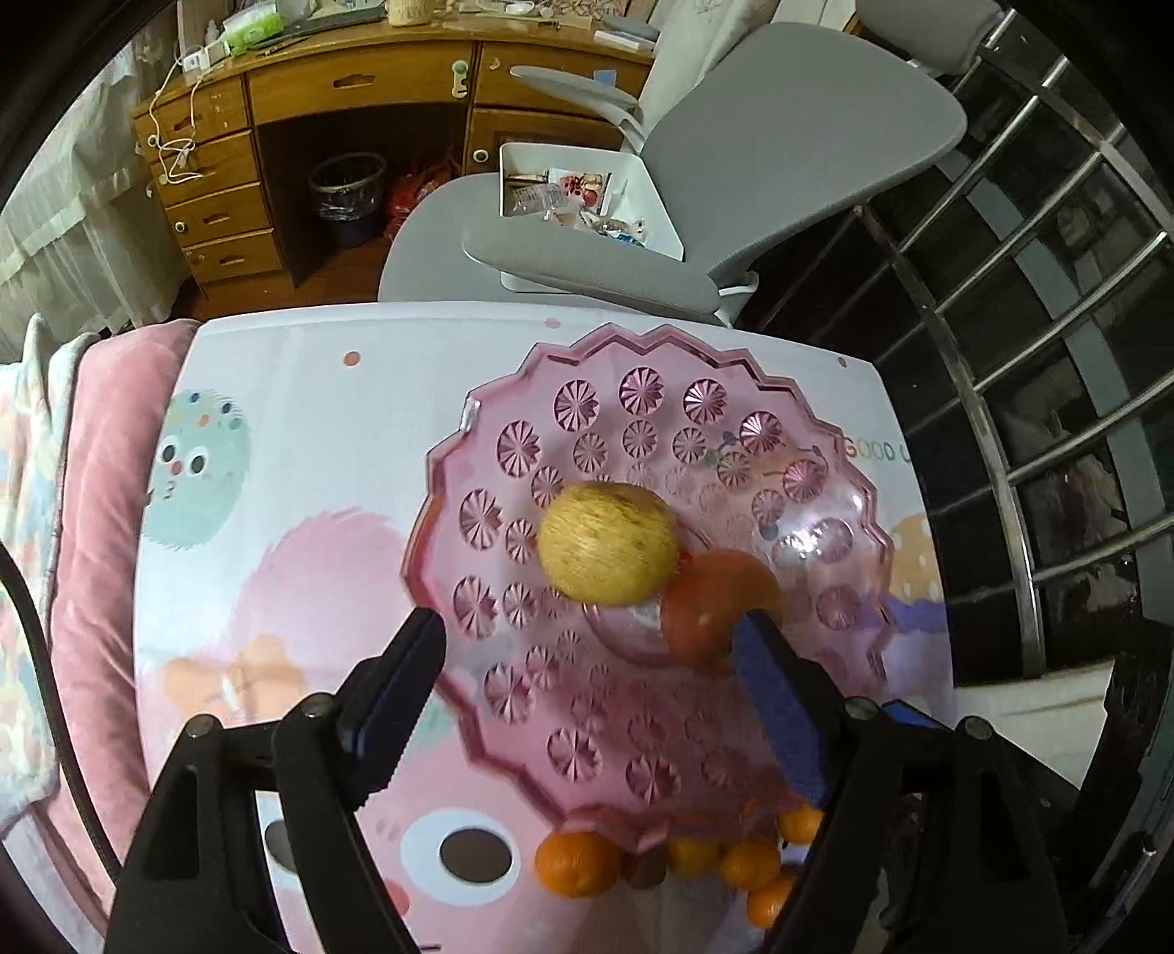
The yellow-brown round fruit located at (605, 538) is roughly seven centimetres across.
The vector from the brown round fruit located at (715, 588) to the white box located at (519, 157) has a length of seventy-five centimetres.
